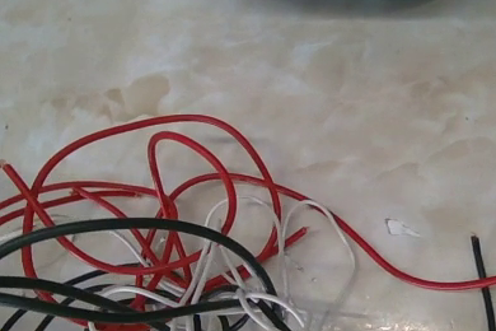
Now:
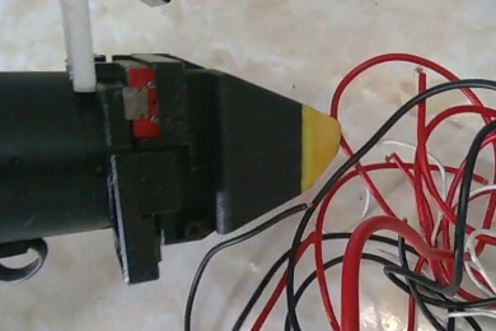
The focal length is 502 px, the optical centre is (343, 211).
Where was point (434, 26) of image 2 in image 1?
[127, 25]
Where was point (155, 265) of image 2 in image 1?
out of view
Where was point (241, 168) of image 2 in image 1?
out of view
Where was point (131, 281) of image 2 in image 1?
out of view
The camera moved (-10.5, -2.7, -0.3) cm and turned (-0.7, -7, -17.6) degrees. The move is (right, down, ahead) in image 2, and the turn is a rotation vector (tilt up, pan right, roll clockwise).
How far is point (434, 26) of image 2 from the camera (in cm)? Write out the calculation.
Match in image 1: (127, 25)
Lens distortion: small
Without the rotation = (127, 25) rotated by (0.7, 7, 17.6) degrees = (259, -21)
Disparity in x = 259 − 434 = -175 px
Pixels from centre = 259 − 343 = -84 px
Depth = (focal length × move right − pixels from centre × move ahead) ÷ disparity = (502 × (-10.5) − (-84) × (-0.3)) ÷ (-175) = (-5271 − 25.2) ÷ (-175) = -5296.2 ÷ (-175) = 30.3 cm
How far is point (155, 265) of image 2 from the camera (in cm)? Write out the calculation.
Match in image 1: out of view, so can't triangulate
Estimated depth ≈ 15.5 cm
